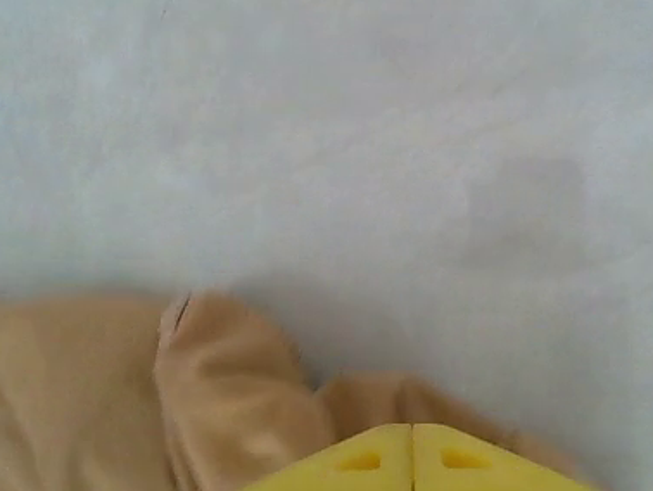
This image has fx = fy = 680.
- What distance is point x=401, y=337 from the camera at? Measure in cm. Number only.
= 17.1
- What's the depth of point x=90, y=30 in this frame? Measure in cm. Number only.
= 19.0
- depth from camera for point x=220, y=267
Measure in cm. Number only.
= 18.4
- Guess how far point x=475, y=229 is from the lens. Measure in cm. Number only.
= 16.5
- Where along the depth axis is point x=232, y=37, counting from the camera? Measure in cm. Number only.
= 17.9
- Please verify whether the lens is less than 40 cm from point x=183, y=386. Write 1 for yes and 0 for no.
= 1
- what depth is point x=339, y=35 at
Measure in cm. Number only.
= 17.1
